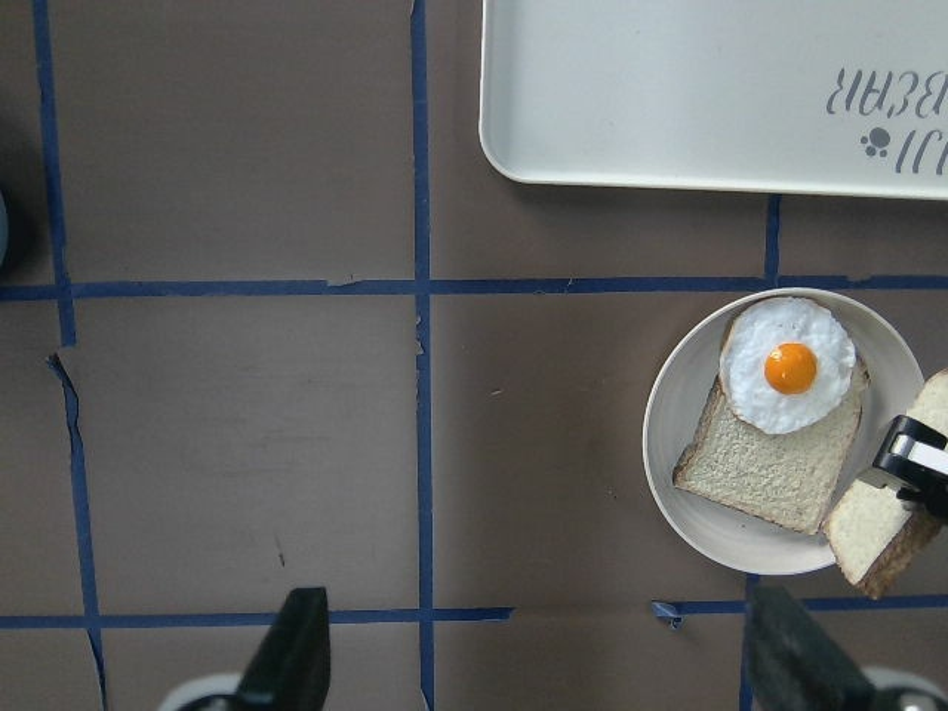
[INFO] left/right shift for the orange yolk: 19 centimetres to the right
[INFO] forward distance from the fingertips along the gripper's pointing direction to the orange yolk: 29 centimetres
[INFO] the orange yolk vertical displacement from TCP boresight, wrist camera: 2 centimetres up
